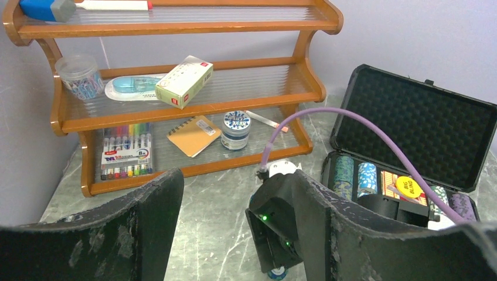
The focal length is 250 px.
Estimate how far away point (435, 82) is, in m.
0.761
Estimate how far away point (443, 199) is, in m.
0.519
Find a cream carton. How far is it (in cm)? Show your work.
Position in the image: (180, 85)
Endpoints: (172, 69), (197, 93)
Apparent size = √((197 - 172)² + (93 - 69)²) = 35 px
Actual size ≈ 6.1 cm
Depth = focal length · actual size / apparent size = 250 · 6.1 / 35 = 43.6 cm
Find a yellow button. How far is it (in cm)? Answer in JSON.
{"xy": [408, 187], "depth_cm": 51.9}
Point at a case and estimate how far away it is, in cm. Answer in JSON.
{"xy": [439, 123], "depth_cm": 57.9}
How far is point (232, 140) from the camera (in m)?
0.559
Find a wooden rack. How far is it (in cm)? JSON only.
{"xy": [230, 16], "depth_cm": 42.4}
